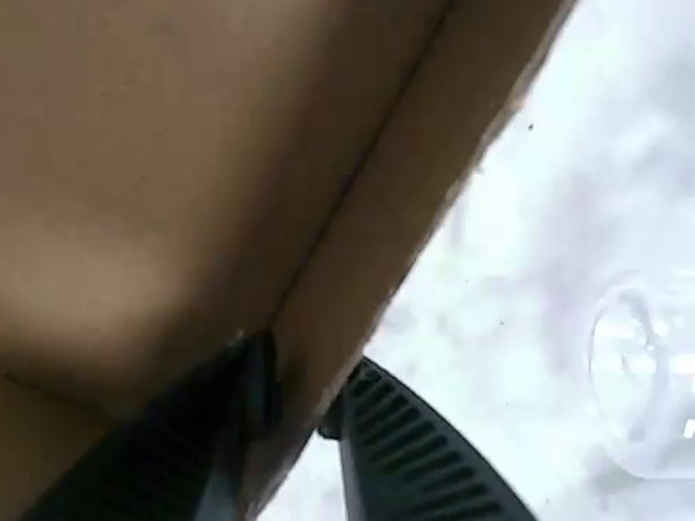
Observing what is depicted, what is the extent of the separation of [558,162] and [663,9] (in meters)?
0.036

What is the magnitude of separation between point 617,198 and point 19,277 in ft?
0.464

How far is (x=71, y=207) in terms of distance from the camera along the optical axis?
15.0cm

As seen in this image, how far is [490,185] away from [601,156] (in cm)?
2.4

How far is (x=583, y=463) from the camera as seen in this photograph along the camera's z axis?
0.572 ft

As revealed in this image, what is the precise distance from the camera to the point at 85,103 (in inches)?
5.64

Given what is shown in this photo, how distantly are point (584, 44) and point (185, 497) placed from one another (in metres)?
0.118

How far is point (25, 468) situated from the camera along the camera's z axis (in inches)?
5.40

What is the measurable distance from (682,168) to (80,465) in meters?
0.139

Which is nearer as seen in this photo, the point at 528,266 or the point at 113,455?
the point at 113,455

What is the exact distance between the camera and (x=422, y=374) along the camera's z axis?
166 millimetres

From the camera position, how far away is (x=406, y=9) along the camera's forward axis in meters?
0.141

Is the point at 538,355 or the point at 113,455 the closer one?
the point at 113,455

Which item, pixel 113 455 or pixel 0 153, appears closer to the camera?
pixel 113 455

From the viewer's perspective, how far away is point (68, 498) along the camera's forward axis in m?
0.086

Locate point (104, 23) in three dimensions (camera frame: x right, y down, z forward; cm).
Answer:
(-5.1, -5.0, 13.8)

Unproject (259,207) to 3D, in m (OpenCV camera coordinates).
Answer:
(-0.021, -0.013, 0.154)

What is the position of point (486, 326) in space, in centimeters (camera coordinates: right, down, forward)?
(3.4, 1.6, 16.1)

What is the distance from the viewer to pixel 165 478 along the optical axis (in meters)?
0.094

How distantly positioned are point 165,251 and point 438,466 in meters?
0.088

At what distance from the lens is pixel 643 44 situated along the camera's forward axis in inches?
5.54
